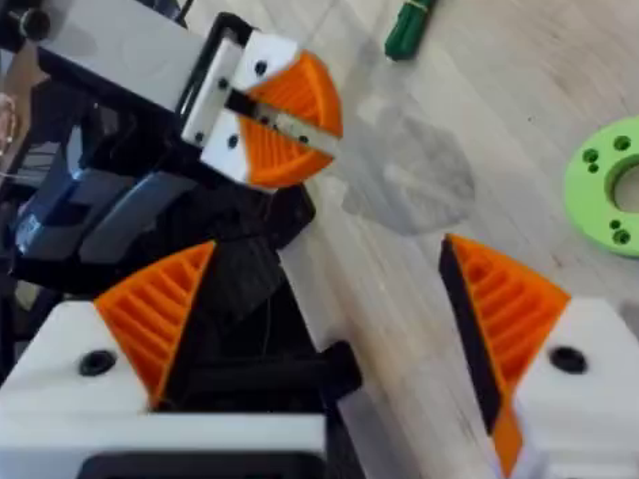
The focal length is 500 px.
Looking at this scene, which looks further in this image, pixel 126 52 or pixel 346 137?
pixel 346 137

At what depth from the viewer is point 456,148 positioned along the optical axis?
0.419m

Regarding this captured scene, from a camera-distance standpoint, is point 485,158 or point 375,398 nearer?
point 485,158

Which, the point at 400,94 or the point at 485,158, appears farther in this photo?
the point at 400,94

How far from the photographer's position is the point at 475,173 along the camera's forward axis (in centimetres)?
40.5

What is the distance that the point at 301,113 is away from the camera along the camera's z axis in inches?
11.80

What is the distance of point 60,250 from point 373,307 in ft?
1.185

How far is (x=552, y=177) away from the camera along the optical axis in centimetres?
36.3

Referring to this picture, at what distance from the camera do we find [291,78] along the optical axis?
0.304 meters

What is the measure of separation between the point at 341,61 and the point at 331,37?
1.46 inches

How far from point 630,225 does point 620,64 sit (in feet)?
0.392

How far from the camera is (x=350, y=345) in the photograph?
46.8 cm

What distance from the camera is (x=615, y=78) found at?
1.127 ft

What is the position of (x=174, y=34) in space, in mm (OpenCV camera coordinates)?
(-100, -141, 338)

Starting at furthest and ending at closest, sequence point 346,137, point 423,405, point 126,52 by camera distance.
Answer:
point 346,137 > point 423,405 > point 126,52

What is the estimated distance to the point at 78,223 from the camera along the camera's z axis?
528mm

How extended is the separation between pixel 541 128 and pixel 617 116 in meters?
0.050

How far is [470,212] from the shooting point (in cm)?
40.4

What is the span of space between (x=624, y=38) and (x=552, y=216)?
131mm

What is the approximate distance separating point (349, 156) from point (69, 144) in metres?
0.269

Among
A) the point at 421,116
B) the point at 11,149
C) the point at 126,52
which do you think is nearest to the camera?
the point at 126,52

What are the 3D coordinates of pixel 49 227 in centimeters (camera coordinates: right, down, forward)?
(-28.3, -1.3, 52.0)

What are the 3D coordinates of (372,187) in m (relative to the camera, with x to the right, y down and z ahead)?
(0.051, -0.049, 0.475)
